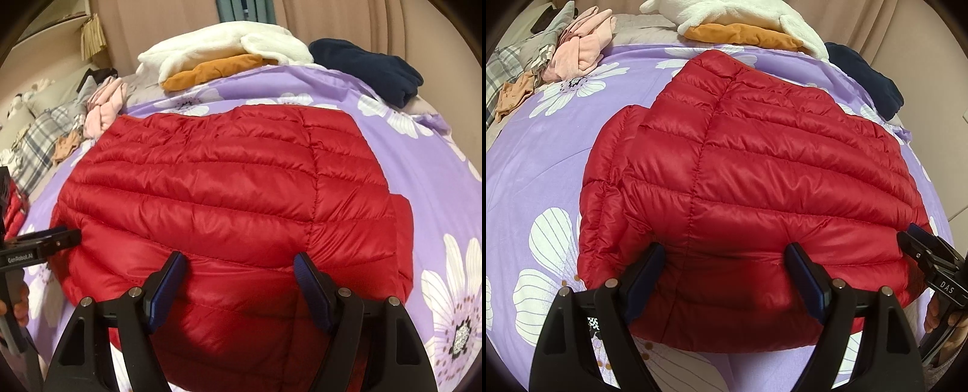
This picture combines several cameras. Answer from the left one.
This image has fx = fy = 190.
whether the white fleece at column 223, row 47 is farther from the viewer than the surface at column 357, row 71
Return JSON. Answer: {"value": true}
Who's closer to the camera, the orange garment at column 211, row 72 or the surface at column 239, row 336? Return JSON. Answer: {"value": "surface at column 239, row 336"}
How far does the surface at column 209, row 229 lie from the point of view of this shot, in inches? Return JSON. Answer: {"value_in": 4.3}
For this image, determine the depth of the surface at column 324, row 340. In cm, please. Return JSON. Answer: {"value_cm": 7.1}
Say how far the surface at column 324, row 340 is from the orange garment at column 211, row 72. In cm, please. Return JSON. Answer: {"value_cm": 56.4}
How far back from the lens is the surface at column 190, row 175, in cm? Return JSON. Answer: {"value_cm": 12.5}
